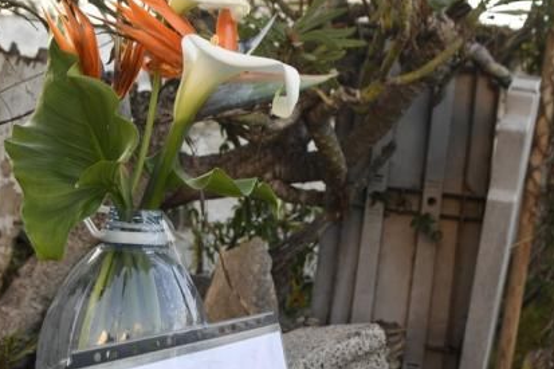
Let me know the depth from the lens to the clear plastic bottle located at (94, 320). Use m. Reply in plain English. Looking through the camera, the clear plastic bottle located at (94, 320) is about 0.698 m away.
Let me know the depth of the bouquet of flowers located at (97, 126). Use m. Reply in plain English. Looking through the camera, the bouquet of flowers located at (97, 126) is about 0.664 m away.
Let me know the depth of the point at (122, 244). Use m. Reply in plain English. Looking through the camera, the point at (122, 244) is about 0.710 m away.
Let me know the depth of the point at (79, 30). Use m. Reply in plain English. Looking through the camera, the point at (79, 30) is about 0.670 m away.
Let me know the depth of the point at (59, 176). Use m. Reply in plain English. Looking through the camera, the point at (59, 176) is about 0.675 m away.
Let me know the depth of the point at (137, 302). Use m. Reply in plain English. Looking through the camera, the point at (137, 302) is about 0.707 m away.
